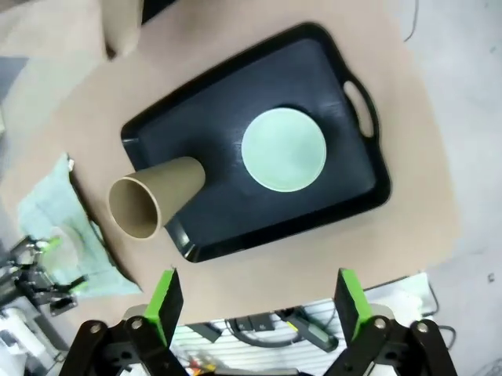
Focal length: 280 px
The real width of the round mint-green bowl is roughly 11.3 cm.
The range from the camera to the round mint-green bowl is 38.0 cm.
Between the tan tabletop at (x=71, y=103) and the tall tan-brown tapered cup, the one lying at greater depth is the tan tabletop.
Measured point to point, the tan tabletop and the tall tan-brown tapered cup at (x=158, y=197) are 38.5 cm apart.
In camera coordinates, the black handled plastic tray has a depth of 42.2 cm.
